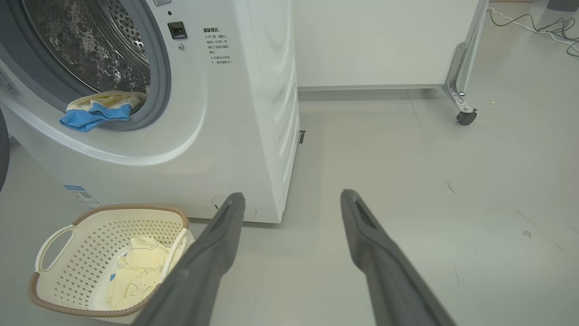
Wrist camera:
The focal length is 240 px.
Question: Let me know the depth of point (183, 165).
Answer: 0.506 meters.

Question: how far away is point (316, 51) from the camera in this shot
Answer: 0.924 meters.

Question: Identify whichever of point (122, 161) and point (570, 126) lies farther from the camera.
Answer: Point (570, 126).

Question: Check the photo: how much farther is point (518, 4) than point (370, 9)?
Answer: 1.156 meters.

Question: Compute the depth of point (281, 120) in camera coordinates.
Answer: 0.562 meters.

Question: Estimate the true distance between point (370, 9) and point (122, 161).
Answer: 0.862 meters.

